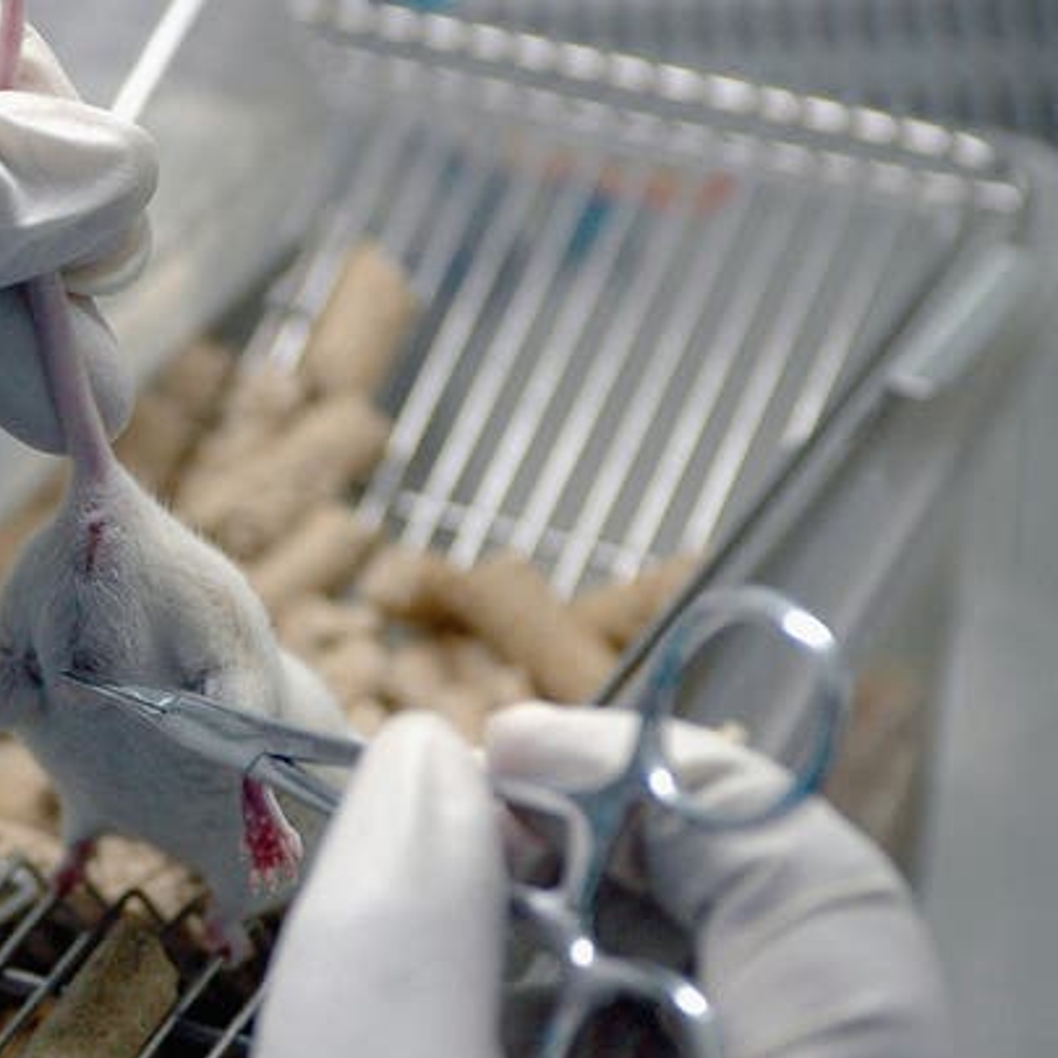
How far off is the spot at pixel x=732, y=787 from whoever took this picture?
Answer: 30.5 cm
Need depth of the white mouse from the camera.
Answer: 36.4 cm
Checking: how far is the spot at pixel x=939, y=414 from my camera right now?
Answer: 49.7 cm
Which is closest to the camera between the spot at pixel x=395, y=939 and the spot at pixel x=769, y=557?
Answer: the spot at pixel x=395, y=939
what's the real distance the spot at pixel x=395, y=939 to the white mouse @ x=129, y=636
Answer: 7.1 cm
